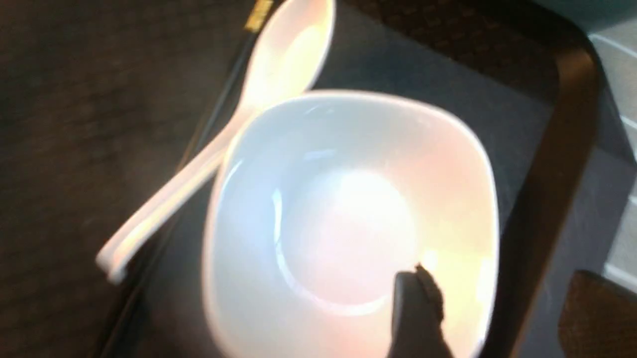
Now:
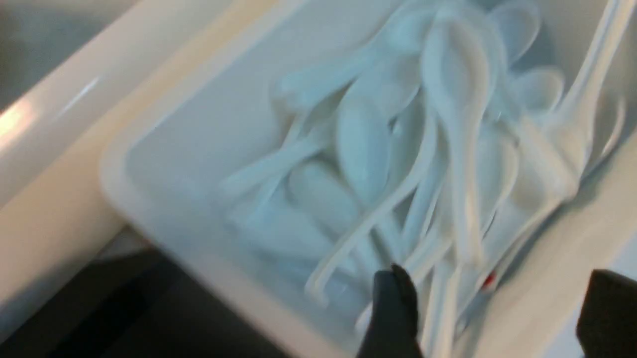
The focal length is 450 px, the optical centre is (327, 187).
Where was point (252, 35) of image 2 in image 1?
out of view
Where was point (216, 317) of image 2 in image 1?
out of view
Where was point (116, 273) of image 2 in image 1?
out of view
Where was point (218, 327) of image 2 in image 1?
out of view
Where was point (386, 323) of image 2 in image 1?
on the gripper
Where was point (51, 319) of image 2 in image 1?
out of view
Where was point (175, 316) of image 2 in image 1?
out of view
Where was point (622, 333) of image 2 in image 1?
on the gripper
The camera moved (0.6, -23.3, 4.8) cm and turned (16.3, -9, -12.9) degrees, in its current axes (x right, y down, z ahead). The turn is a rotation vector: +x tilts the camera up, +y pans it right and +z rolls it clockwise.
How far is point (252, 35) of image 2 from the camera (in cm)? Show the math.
Same point in image 1: out of view, so can't triangulate
Depth by eye ~ 27.0 cm
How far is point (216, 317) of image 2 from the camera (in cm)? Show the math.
Same point in image 1: out of view, so can't triangulate
Depth by eye ~ 30.9 cm
